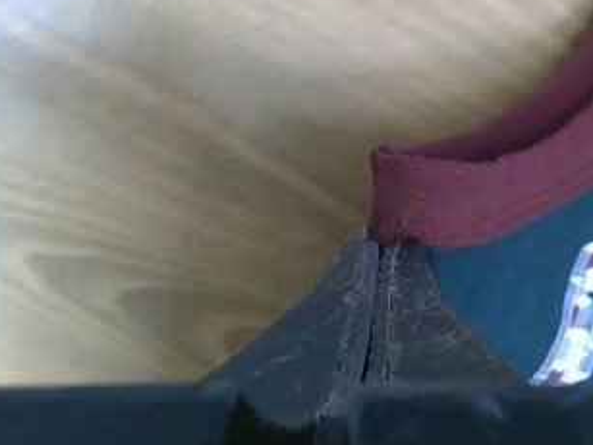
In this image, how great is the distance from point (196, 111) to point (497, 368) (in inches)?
6.69

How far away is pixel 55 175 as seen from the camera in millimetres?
231

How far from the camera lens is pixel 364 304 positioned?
4.13 inches

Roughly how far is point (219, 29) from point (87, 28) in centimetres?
3.7

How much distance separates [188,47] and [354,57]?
0.052m

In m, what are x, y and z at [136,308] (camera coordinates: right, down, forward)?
(-0.048, 0.026, 0.244)

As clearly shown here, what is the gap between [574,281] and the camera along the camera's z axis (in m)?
0.271

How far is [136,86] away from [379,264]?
0.132 m

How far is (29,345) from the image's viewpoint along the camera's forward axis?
0.785 feet

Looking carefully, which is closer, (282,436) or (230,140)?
(282,436)

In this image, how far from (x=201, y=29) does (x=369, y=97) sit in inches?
2.26

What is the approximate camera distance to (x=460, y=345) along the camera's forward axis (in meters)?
0.088

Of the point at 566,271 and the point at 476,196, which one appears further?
the point at 566,271

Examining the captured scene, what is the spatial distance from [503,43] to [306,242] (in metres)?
0.097

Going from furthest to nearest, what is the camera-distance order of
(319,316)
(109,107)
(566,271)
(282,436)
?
(566,271) > (109,107) > (319,316) > (282,436)

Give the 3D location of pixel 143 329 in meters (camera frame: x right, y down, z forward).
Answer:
(-0.046, 0.033, 0.246)

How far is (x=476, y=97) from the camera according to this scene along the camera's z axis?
0.839ft

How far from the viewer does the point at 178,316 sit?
0.248 meters

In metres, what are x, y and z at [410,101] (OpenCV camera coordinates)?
(0.038, -0.041, 0.251)

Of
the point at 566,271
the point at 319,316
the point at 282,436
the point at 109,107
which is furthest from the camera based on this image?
the point at 566,271

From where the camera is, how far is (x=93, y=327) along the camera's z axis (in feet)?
0.795

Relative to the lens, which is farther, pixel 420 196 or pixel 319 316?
pixel 420 196

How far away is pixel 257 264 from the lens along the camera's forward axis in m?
0.250
